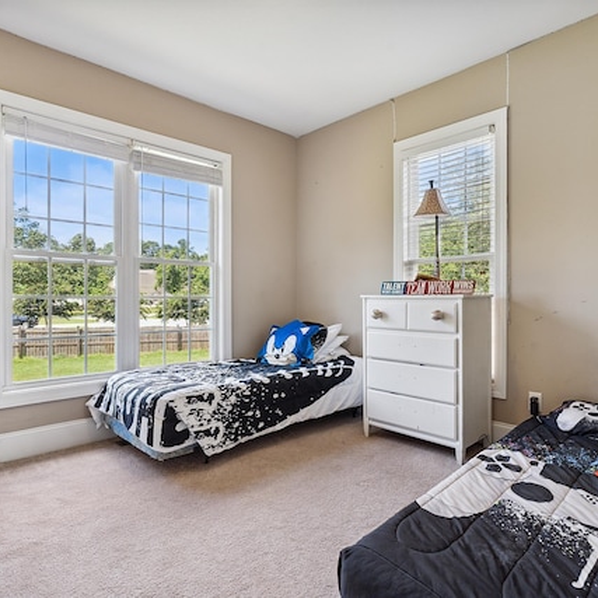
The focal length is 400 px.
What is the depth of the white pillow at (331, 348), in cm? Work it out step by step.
Edges: (344, 334), (318, 362)
Real size: about 32.6 cm
Size in the image = sqrt((344 - 318)^2 + (362 - 334)^2) = 38 px
Depth = focal length * real size / size in the image = 400 * 32.6 / 38 = 343.2 cm
